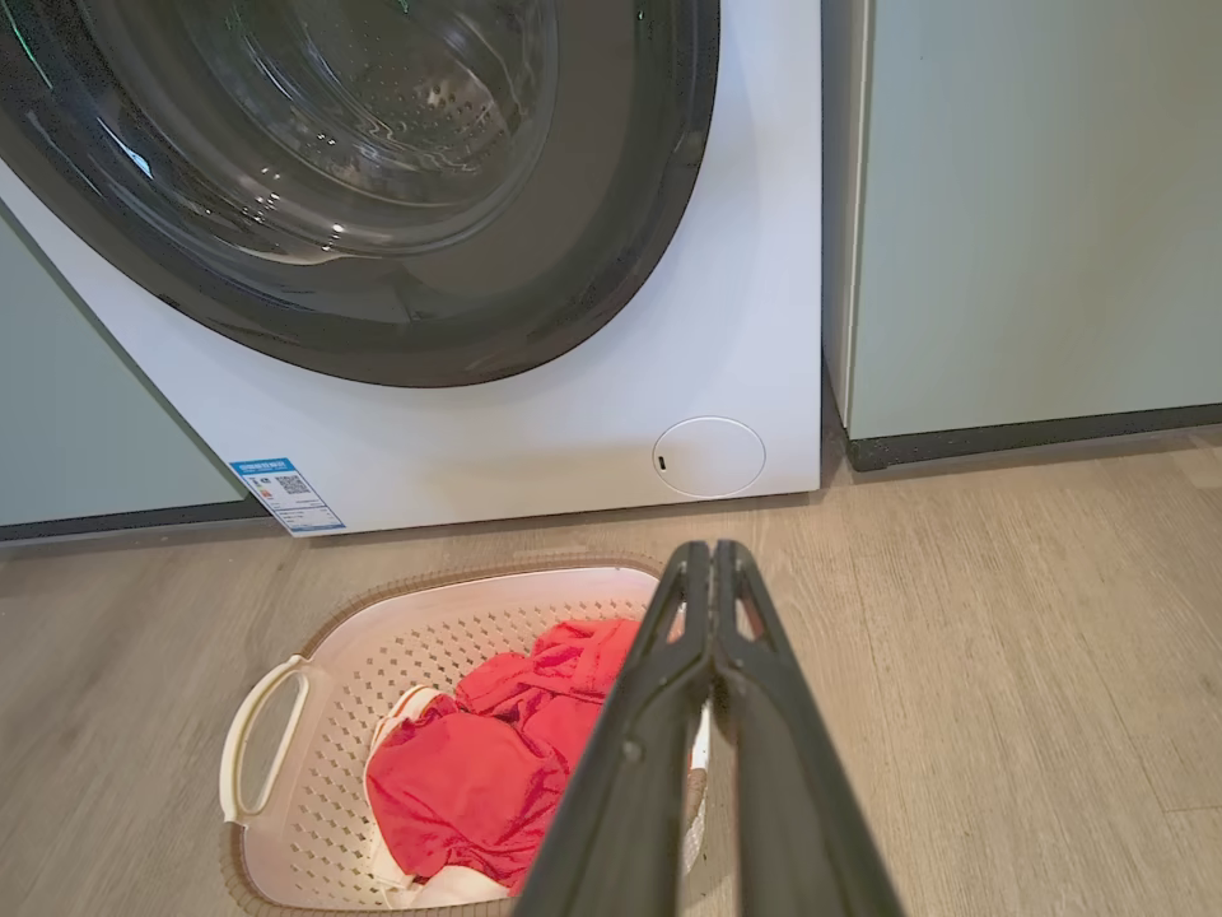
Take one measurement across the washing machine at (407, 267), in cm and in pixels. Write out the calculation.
Real size ≈ 60.0 cm
Edges: (56, 267), (820, 267)
Size in pixels = 820 − 56 = 764 px
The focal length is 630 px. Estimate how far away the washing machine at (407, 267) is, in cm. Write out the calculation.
Distance from the camera = focal length × real size / size in pixels = 630 × 60.0 / 764 = 49.5 cm
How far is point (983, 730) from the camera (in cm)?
49.5
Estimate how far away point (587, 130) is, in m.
0.393
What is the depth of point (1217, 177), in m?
0.462
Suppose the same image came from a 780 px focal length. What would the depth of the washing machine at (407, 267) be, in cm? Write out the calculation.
Distance from the camera = focal length × real size / size in pixels = 780 × 60.0 / 764 = 61.3 cm
